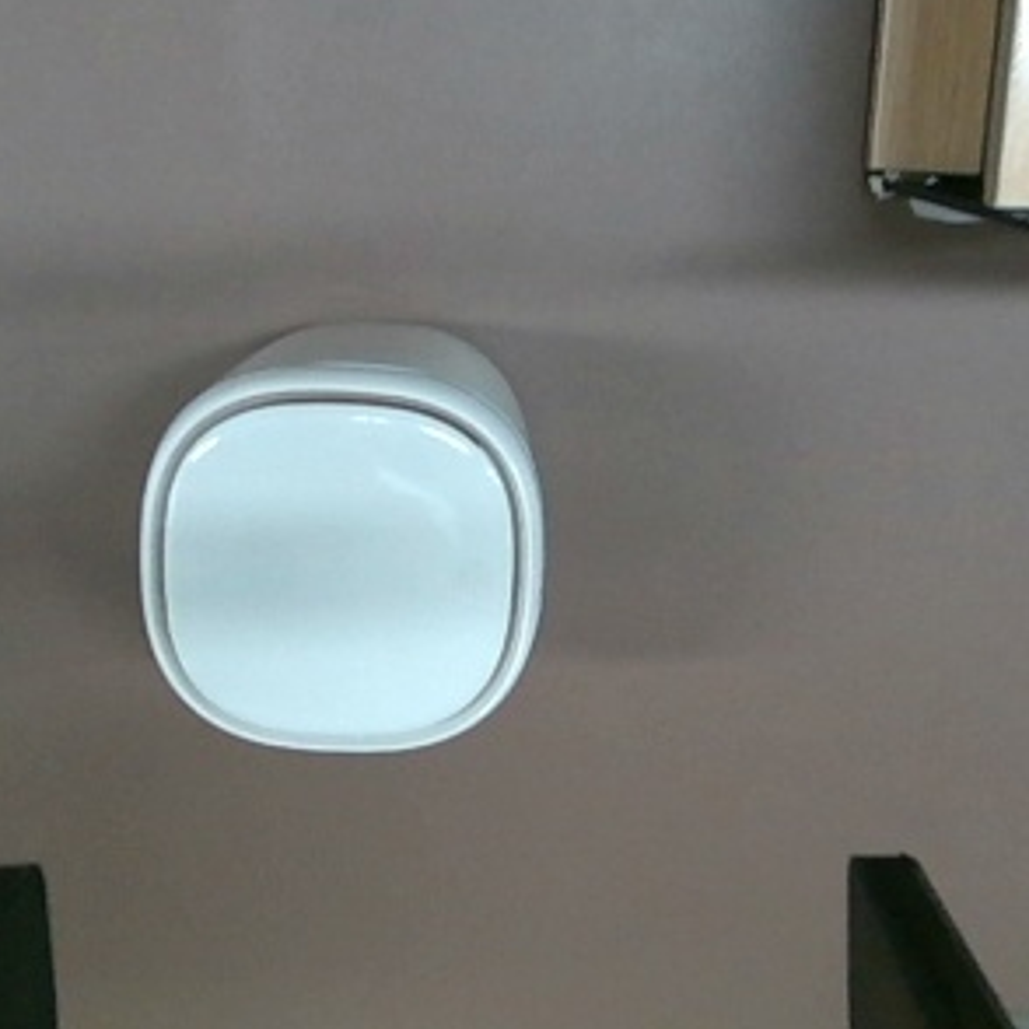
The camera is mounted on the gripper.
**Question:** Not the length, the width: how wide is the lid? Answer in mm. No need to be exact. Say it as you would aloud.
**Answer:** one hundred nineteen millimetres

